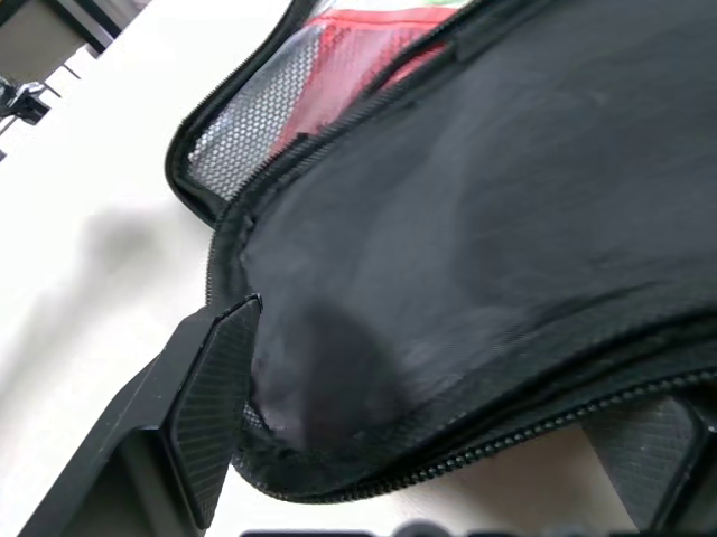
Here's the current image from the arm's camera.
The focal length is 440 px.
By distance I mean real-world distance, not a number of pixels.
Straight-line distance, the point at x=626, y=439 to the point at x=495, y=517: 3.2 cm.
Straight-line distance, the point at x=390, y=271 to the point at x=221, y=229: 7.2 cm.
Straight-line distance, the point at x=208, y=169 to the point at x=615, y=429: 20.1 cm.
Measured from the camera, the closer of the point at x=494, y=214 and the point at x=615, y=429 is the point at x=615, y=429.
